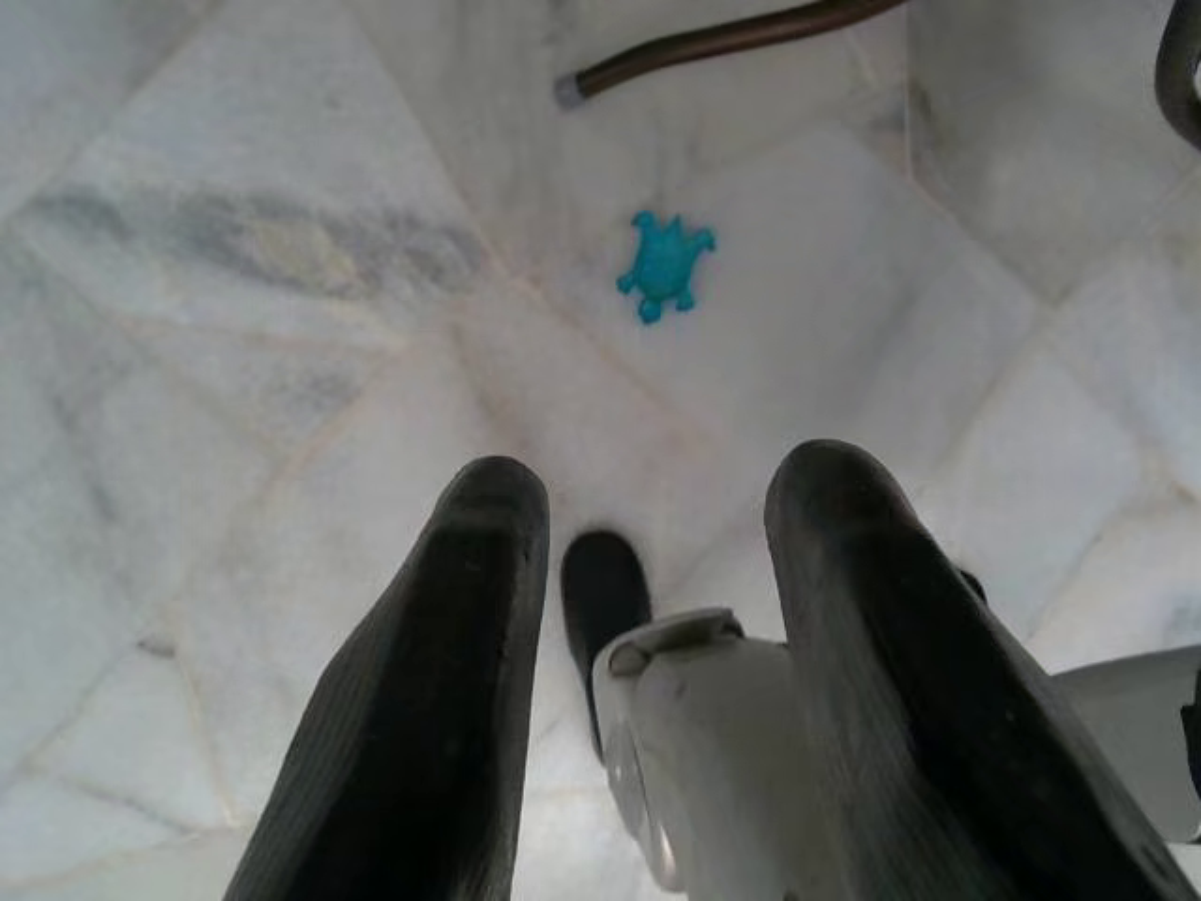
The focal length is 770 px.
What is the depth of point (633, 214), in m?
0.657
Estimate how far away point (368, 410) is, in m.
0.644
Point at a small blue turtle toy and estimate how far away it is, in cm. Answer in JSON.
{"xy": [661, 265], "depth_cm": 63.8}
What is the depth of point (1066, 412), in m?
0.671
